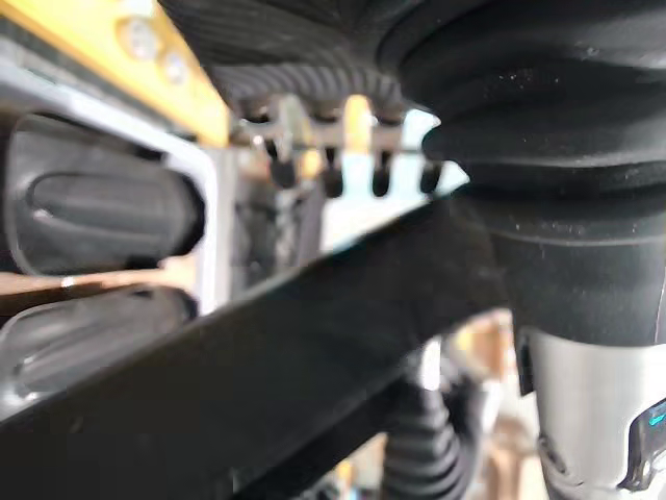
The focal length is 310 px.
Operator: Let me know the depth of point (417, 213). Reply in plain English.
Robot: That's 127 mm.
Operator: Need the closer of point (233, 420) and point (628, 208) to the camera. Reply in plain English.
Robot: Point (628, 208) sits closer.
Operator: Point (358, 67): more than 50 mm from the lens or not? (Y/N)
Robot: Y
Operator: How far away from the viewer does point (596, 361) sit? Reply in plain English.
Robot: Close to 72 mm.
